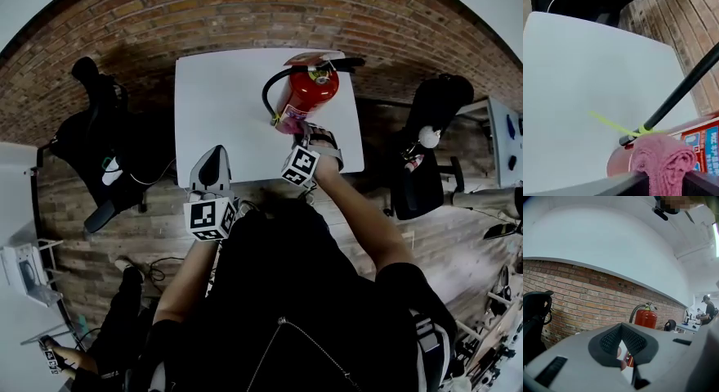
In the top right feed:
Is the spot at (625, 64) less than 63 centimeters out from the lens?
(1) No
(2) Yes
2
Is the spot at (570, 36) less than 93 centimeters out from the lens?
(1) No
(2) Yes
2
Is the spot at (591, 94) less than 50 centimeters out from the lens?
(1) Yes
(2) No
1
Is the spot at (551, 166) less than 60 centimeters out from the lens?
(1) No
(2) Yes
2
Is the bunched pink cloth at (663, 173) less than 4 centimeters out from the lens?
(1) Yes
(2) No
2
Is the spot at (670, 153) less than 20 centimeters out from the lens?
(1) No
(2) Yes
2
